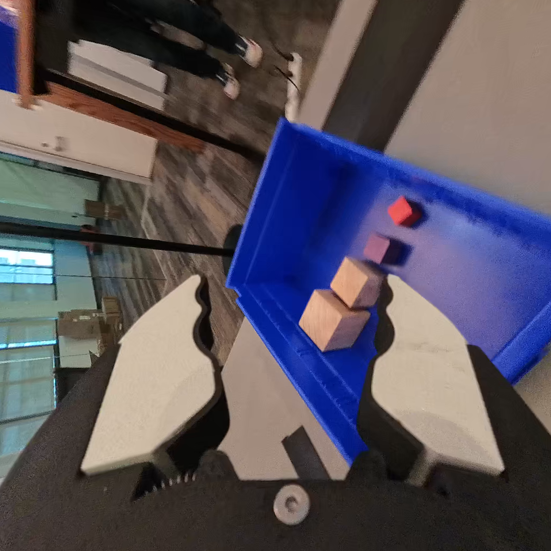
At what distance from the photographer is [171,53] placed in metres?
1.96

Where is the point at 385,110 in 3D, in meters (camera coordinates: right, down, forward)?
(0.125, -0.183, 0.339)

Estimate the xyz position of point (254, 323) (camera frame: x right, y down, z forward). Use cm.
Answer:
(-2.3, 5.8, 34.4)

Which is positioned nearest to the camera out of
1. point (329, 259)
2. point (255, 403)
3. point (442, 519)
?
point (442, 519)

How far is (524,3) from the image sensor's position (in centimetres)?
24.1

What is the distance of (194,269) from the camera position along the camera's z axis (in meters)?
2.62

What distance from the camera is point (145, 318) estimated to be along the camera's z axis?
0.325 ft

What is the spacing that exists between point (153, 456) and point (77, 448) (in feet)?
0.05

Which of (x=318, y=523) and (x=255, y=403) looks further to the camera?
(x=255, y=403)

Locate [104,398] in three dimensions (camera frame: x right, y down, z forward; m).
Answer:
(-0.041, 0.030, 0.072)

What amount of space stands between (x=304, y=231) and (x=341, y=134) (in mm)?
130

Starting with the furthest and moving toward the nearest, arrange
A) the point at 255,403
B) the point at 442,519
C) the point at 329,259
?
the point at 255,403 → the point at 329,259 → the point at 442,519

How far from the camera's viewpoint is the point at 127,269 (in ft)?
15.26

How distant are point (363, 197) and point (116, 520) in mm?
359

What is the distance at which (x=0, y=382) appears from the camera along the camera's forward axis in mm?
4794

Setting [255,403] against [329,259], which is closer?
[329,259]

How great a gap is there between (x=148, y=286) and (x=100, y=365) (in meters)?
4.03

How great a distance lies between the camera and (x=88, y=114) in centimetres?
211.8

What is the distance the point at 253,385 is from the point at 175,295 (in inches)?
21.19

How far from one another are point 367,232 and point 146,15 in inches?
83.97

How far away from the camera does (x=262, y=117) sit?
6.208 feet

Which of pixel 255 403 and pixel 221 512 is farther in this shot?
pixel 255 403

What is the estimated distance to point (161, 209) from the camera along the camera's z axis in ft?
11.38
